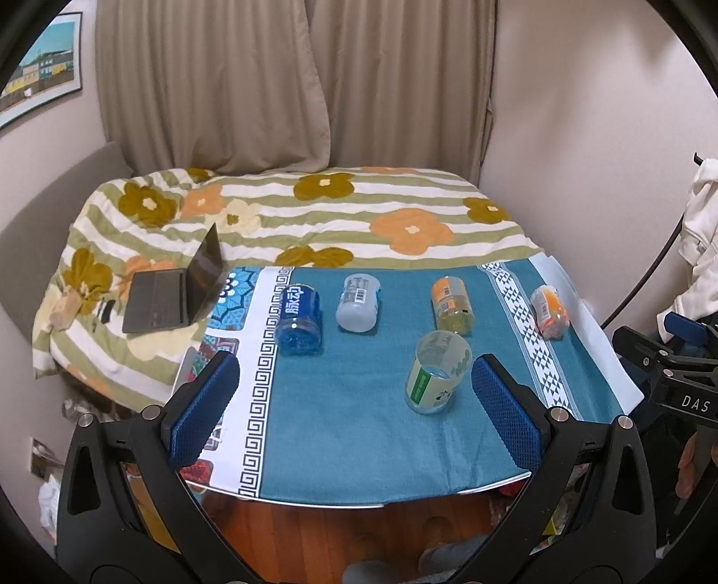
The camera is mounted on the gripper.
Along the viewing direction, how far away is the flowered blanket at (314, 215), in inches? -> About 39.4 in from the camera.
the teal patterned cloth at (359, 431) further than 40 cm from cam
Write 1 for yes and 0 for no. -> 0
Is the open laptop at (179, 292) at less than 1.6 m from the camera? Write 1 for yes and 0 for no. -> 1
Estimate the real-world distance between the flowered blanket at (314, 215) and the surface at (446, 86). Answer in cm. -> 104.7 cm
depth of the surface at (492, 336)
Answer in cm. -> That's 41.1 cm.
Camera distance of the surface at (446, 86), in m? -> Approximately 1.187 m.
